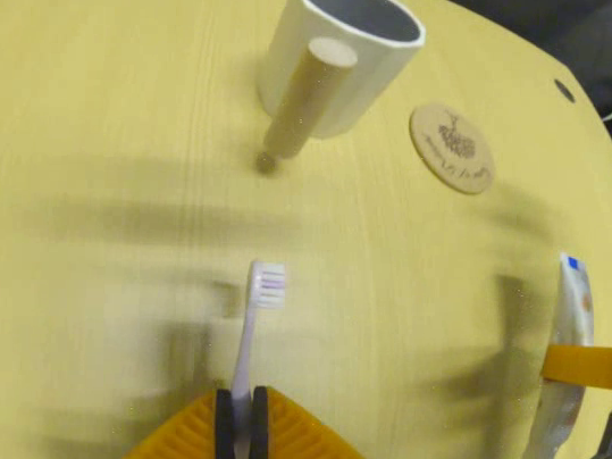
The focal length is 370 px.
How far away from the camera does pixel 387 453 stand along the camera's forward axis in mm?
182

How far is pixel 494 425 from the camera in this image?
0.21 metres

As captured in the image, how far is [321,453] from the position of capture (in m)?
0.09

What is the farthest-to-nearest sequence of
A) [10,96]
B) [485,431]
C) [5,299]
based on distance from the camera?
1. [485,431]
2. [10,96]
3. [5,299]

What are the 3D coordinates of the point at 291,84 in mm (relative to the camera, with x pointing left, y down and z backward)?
(4, -75, -153)

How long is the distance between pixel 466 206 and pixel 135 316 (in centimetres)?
24.9

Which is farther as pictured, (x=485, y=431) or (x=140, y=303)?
(x=485, y=431)

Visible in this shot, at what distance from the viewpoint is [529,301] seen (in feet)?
0.86

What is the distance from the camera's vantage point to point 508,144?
319 millimetres

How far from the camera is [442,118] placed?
0.964ft

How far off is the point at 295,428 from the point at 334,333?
9.2 cm

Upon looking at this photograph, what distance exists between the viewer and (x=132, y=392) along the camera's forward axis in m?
0.15

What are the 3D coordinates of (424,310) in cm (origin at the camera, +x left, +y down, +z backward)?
(-7.9, 5.8, -22.2)

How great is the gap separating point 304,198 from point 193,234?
0.238ft

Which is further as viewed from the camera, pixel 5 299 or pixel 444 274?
pixel 444 274

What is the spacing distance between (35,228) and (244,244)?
11.9cm

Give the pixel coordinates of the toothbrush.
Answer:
(250, 331)

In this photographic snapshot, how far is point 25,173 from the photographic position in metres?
0.16
